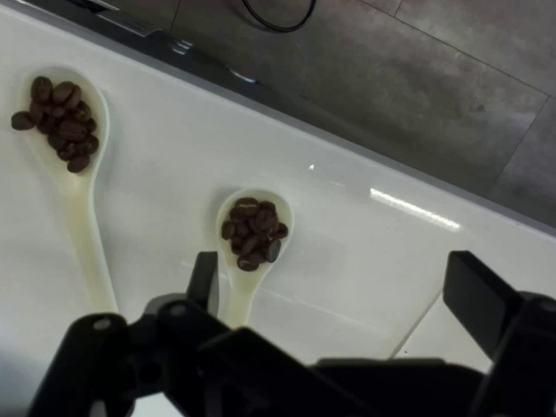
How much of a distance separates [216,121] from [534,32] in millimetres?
1142

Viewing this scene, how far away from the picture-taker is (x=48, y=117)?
0.563ft

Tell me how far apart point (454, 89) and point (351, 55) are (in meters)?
0.280

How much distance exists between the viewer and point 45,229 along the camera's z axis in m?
0.197

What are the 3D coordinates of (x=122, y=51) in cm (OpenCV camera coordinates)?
(-6.6, -6.7, 17.8)

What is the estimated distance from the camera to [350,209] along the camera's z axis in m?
0.211

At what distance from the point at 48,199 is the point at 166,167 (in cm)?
5.8

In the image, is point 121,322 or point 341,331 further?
point 341,331

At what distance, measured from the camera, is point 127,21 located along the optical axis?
0.826ft

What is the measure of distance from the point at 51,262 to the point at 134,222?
4.7cm

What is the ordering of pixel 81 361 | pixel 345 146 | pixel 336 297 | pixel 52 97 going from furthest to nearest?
pixel 336 297 → pixel 345 146 → pixel 52 97 → pixel 81 361

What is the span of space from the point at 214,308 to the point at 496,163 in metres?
1.230

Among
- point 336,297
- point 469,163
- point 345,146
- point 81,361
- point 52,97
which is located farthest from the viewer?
point 469,163

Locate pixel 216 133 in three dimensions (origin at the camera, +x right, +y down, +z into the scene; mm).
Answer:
(-28, -34, 190)

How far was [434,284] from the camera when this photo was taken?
23.2cm

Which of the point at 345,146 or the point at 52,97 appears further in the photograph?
the point at 345,146

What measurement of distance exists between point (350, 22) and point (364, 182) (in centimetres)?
90.9

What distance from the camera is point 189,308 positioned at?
11.3 cm

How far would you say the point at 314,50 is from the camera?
101.8 cm

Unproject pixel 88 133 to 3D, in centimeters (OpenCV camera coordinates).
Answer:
(-8.0, -3.2, 17.6)

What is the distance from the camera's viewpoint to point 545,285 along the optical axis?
0.785 feet

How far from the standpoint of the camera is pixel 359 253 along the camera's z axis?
0.221 m

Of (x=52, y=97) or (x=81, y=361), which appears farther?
(x=52, y=97)
